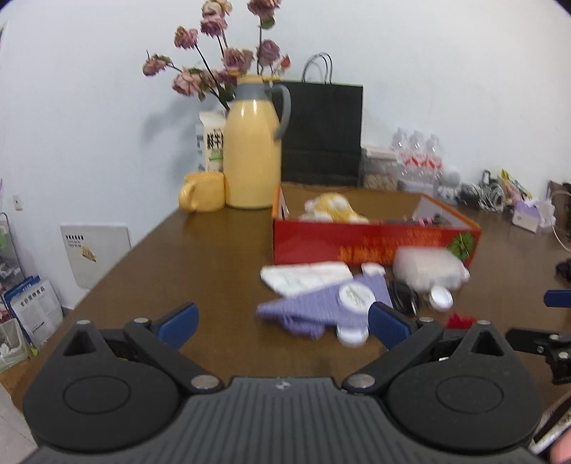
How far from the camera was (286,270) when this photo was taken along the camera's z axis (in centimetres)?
33.4

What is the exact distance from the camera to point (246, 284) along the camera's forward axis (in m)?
0.33

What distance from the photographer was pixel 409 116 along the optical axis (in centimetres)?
74.1

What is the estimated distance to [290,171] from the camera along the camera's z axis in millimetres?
721

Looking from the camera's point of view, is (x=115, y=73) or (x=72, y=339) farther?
(x=115, y=73)

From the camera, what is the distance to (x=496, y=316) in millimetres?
247

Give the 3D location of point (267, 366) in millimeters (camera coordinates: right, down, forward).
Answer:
(-14, 108, 207)

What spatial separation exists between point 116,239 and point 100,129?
444mm

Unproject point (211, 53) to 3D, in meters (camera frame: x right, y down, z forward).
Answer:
(-0.230, -0.592, 0.677)

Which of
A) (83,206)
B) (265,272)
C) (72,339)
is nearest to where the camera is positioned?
(72,339)

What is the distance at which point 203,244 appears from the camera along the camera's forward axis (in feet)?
1.40

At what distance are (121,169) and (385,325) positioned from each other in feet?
3.29

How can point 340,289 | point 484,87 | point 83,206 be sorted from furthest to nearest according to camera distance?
point 83,206
point 484,87
point 340,289

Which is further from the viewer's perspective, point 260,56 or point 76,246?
point 76,246

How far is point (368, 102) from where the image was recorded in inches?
28.89

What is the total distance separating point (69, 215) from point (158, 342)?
1223mm

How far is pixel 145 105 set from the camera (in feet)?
2.43

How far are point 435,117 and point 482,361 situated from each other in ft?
3.06

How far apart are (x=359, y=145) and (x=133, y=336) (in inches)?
28.27

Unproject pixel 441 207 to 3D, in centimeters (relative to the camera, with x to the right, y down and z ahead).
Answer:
(31.0, -6.1, 45.8)

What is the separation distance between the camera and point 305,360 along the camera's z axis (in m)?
0.21

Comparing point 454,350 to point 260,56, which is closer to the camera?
point 454,350

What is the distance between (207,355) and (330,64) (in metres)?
0.82
